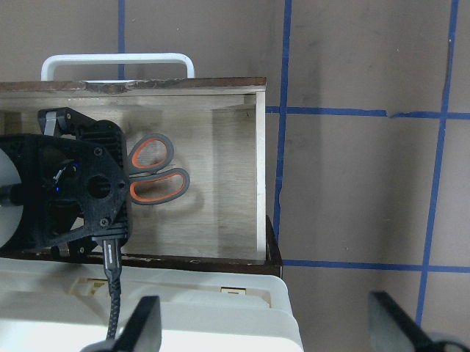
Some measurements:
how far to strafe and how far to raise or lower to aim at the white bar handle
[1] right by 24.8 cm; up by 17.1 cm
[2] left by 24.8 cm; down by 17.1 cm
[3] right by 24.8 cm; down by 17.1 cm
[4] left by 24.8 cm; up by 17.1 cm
4
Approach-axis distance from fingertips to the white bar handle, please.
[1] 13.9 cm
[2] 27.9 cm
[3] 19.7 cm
2
